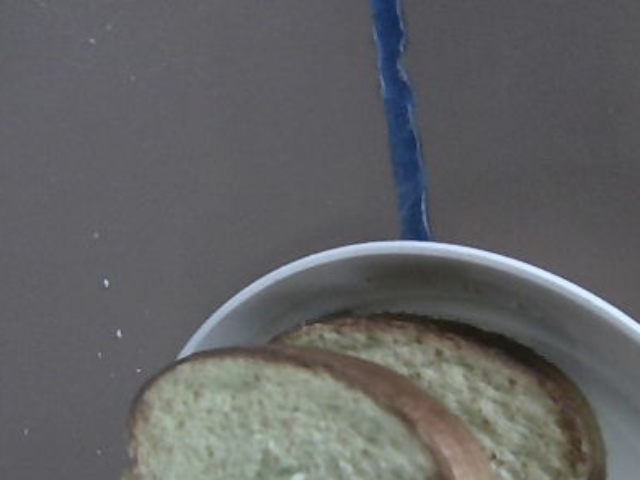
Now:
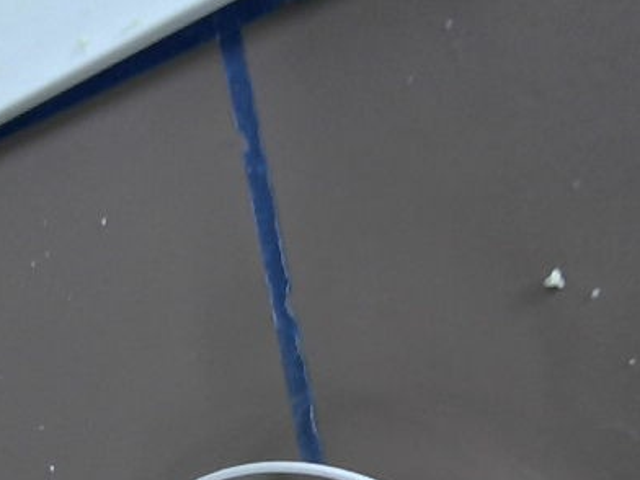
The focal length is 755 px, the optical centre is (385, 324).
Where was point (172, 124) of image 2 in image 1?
out of view
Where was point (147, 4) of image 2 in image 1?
out of view
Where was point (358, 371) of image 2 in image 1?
[489, 147]
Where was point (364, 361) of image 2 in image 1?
[498, 133]
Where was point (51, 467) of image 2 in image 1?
[105, 281]
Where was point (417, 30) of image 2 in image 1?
out of view
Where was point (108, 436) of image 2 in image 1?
[172, 243]
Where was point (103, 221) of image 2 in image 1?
out of view
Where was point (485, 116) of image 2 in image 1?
out of view
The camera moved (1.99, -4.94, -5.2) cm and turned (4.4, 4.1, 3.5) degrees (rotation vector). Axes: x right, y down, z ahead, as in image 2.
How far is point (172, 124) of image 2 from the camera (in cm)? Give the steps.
Match in image 1: out of view, so can't triangulate
Depth by eye ≈ 28.8 cm
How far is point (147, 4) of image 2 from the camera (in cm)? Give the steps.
Match in image 1: out of view, so can't triangulate
Depth by eye ≈ 28.6 cm
